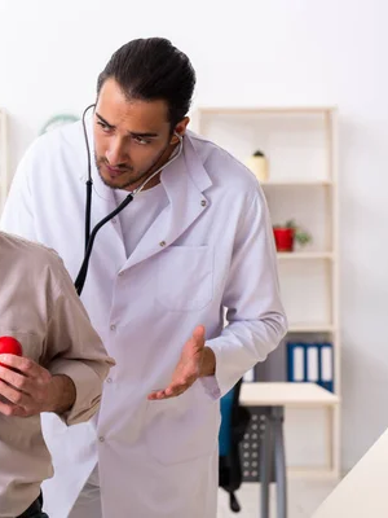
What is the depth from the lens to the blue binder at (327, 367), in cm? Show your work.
Edge pixels: (325, 343), (326, 389)
Physical span parallel to the image plane ≈ 26.8 cm
Apparent span = √((326 − 325)² + (389 − 343)²) = 46 px
Focal length ≈ 980 px
Distance from the camera = focal length × physical span ÷ apparent span = 980 × 26.8 ÷ 46 = 571.0 cm
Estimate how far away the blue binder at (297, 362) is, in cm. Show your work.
Edge pixels: (296, 342), (296, 382)
Physical span parallel to the image plane ≈ 23.0 cm
Apparent span = 382 − 342 = 40 px
Distance from the camera = focal length × physical span ÷ apparent span = 980 × 23.0 ÷ 40 = 563.5 cm
